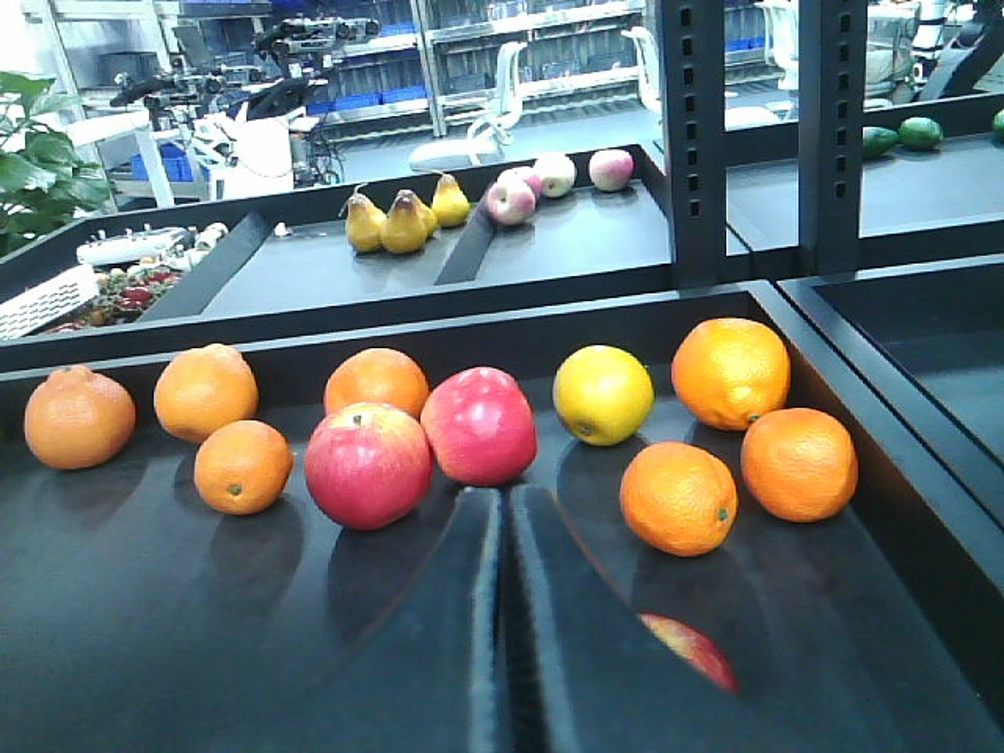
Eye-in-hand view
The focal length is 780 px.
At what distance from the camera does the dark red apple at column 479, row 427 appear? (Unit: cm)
The dark red apple at column 479, row 427 has a depth from the camera of 58.7 centimeters.

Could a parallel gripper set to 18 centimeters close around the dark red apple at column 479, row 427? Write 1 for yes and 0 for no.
1

